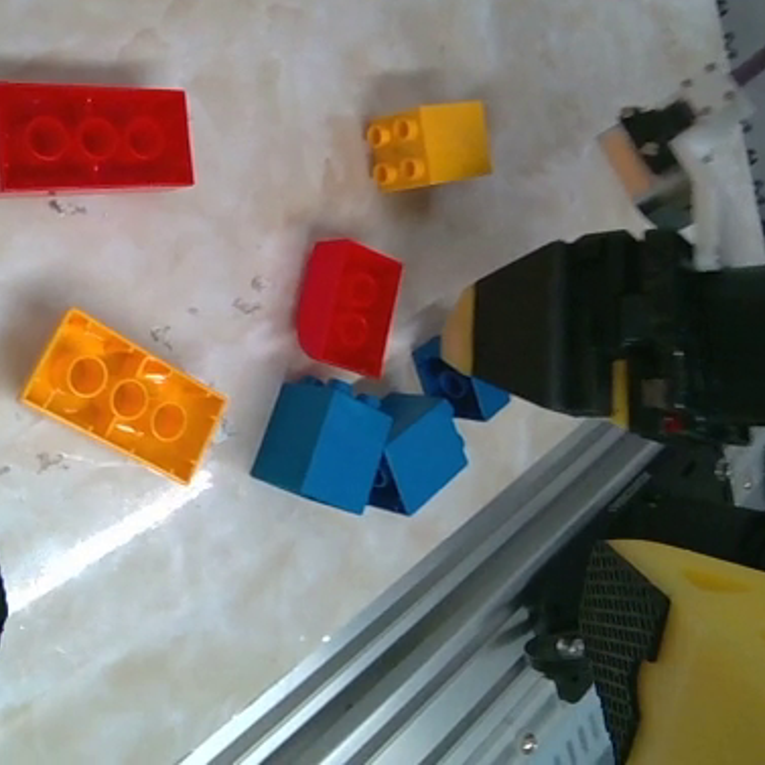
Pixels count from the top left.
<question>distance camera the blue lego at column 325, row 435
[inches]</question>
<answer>The depth is 11.1 inches.</answer>
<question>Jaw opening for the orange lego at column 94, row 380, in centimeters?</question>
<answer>Close to 3.0 centimeters.</answer>
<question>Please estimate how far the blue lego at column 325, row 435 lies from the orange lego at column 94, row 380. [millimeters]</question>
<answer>About 86 millimeters apart.</answer>
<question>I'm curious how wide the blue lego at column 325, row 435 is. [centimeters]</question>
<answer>About 4.3 centimeters across.</answer>
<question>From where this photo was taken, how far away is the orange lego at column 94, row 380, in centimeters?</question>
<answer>24.3 centimeters.</answer>
